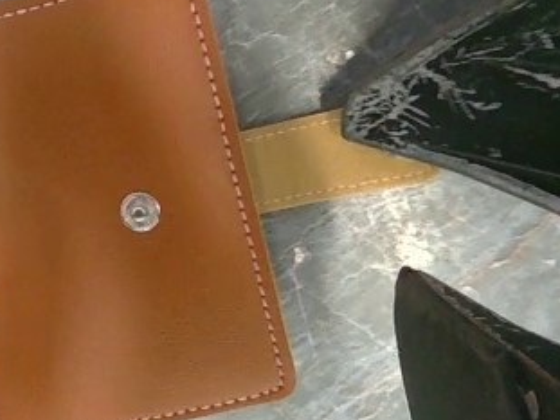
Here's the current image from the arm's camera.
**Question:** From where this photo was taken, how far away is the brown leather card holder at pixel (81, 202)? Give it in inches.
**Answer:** 6.2 inches or so.

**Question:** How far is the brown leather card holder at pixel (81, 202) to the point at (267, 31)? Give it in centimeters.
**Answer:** About 6.2 centimeters apart.

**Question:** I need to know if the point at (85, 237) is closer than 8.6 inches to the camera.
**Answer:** yes

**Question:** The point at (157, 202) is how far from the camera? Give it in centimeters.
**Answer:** It's about 15.9 centimeters away.

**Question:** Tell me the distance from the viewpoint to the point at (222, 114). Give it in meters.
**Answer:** I'd say 0.158 meters.

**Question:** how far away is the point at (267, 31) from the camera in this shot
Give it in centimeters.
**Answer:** Approximately 17.4 centimeters.

